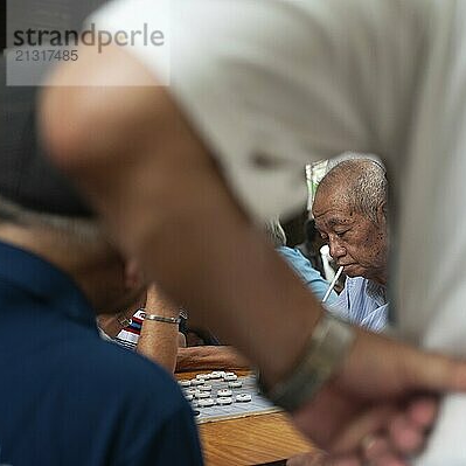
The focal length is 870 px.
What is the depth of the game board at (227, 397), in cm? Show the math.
Endpoints: (178, 381), (276, 410)
True size ≈ 25.6 cm
Size in pixels = √((276 - 178)² + (410 - 381)²) = 102 px
Depth = focal length × true size / size in pixels = 870 × 25.6 / 102 = 218.4 cm
